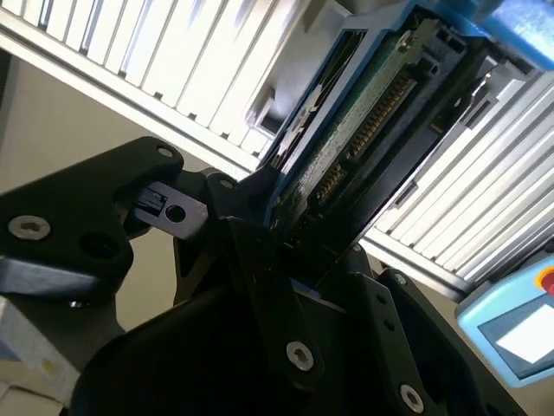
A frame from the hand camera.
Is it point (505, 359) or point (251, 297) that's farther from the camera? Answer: point (505, 359)
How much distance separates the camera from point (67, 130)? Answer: 126.8 centimetres
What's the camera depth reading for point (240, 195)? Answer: 12.0 centimetres
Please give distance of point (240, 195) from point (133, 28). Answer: 30.8 centimetres
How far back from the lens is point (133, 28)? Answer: 33.9 centimetres
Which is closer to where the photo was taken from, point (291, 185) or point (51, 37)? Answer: point (291, 185)
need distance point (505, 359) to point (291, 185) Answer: 54.8 centimetres
